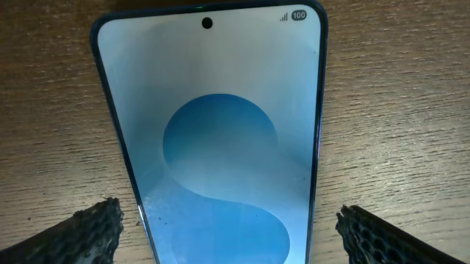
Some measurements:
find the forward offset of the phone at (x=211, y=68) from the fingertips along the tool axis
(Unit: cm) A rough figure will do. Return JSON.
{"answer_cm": 1}
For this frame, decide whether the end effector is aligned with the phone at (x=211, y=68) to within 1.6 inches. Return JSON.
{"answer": false}
